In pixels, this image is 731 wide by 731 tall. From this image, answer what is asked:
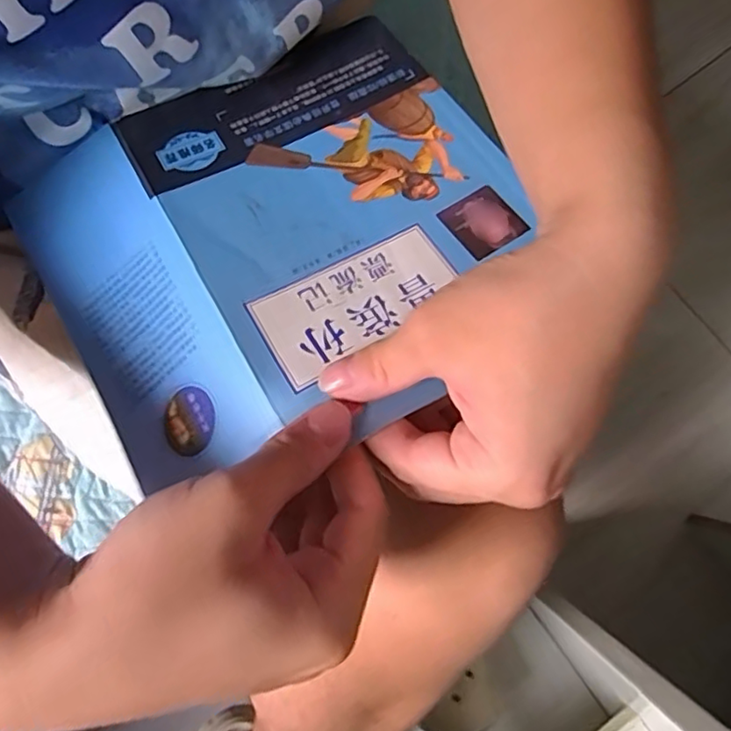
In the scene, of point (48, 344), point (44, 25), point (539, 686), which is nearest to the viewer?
point (44, 25)

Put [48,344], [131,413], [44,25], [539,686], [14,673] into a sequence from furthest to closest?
[539,686] → [48,344] → [131,413] → [44,25] → [14,673]

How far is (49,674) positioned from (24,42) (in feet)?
0.728

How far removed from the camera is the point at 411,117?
0.315m

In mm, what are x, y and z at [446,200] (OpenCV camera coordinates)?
(40, -84, 295)

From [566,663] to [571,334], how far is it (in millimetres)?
760

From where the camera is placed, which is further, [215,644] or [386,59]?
[386,59]

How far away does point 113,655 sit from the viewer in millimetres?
175

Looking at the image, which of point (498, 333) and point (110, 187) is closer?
point (498, 333)

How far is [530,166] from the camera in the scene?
0.226 meters

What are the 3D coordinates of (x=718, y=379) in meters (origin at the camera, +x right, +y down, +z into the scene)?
(0.570, 0.016, 1.005)

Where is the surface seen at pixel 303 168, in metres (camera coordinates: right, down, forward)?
(-0.032, -0.103, 0.300)

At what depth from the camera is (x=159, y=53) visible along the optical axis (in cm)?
25.8

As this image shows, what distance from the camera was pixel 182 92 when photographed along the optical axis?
31.8 centimetres

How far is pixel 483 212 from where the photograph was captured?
0.949 feet

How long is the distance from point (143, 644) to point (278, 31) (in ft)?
0.907

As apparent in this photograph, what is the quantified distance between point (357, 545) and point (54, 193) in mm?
248

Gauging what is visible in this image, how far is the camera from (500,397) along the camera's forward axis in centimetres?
19.4

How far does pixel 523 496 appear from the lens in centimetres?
20.0

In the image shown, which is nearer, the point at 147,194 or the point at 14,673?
the point at 14,673

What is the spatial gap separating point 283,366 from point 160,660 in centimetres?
11.3

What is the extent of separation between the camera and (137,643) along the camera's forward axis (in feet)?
0.579

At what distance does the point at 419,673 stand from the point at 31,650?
8.87 inches
